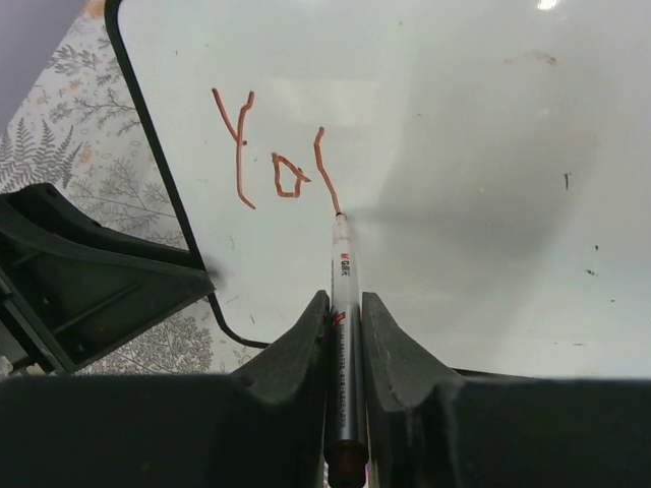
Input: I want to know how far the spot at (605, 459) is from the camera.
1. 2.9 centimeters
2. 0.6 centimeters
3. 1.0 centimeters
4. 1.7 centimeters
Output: 1
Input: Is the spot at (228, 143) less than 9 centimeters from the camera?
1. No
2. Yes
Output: 1
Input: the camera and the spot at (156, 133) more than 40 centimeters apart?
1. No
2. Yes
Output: 1
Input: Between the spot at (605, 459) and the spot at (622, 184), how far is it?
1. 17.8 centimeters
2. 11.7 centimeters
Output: 1
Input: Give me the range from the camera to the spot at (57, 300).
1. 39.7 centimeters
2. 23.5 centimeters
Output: 2
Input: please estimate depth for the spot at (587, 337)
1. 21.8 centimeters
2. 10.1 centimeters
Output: 1
